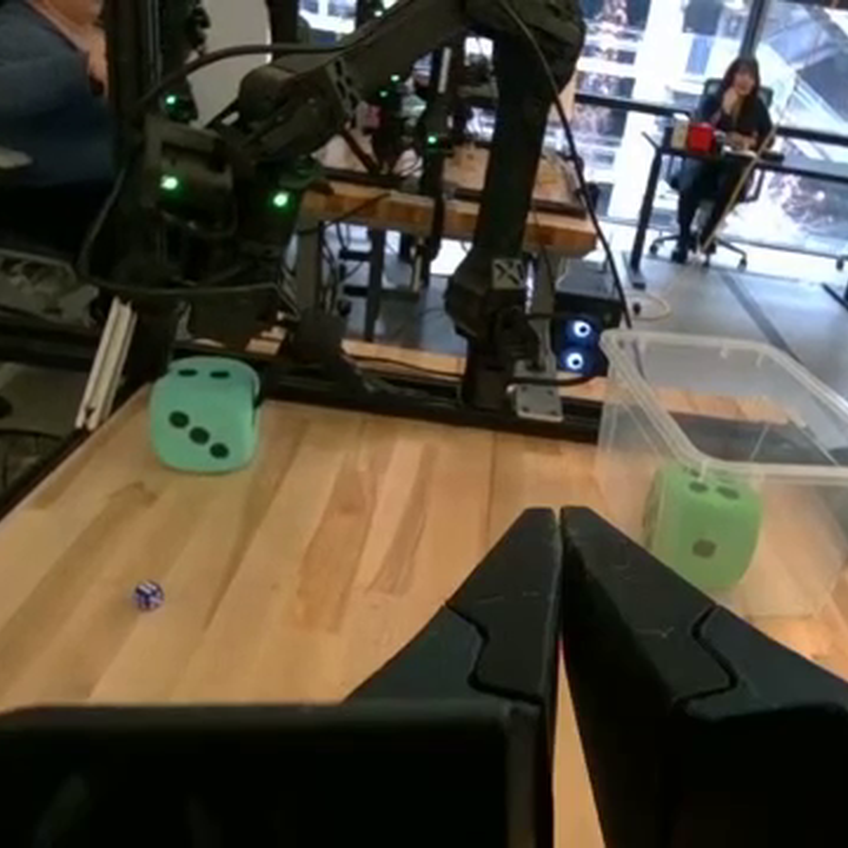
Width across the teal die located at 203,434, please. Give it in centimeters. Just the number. 8.6
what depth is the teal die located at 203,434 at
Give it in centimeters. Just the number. 66.9
